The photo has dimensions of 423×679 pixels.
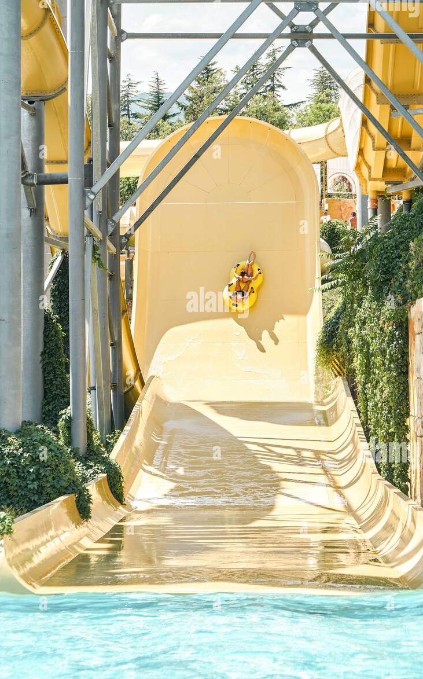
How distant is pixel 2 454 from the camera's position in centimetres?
626

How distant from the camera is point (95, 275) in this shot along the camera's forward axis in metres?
9.63

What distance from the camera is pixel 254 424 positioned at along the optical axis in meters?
12.1

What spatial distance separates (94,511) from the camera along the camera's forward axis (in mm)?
7553

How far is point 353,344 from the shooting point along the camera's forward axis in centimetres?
1124

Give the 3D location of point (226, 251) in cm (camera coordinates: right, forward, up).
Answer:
(31, 1720, 180)

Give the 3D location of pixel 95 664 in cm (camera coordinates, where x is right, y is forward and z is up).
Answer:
(-54, 396, -152)

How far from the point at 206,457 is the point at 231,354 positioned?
5.16 metres

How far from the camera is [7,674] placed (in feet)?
12.5

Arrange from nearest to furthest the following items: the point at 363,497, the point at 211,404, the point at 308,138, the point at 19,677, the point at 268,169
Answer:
the point at 19,677 < the point at 363,497 < the point at 211,404 < the point at 268,169 < the point at 308,138

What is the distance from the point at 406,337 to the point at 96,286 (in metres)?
3.70

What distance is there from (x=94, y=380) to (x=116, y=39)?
5.08 m

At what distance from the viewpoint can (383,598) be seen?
5.07 metres

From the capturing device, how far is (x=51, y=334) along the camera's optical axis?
31.0ft

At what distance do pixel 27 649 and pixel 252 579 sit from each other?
1.79m

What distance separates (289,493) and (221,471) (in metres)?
1.12

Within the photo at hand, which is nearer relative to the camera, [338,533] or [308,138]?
[338,533]

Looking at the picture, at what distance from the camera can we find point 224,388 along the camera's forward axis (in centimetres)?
1456

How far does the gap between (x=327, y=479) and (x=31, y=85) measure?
5528 millimetres

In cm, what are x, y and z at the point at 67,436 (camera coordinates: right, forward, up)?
(-140, 819, -94)

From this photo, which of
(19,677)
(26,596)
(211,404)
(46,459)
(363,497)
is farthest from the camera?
(211,404)

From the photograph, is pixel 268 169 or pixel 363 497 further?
pixel 268 169
